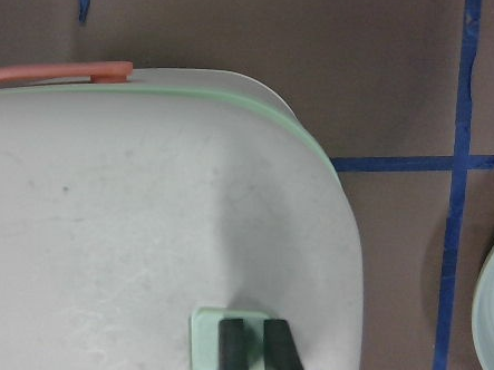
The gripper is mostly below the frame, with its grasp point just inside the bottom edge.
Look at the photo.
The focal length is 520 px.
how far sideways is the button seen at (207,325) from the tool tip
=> 0.015 m to the left.
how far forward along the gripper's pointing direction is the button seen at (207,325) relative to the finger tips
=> I'd say 0.005 m.
